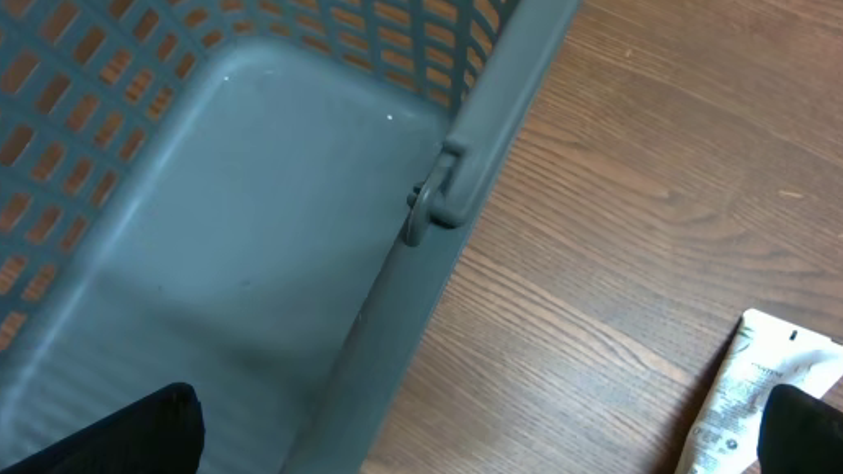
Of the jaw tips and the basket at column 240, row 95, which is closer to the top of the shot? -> The basket at column 240, row 95.
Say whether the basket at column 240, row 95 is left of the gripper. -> Yes.
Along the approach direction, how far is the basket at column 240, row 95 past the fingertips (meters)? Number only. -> 0.350
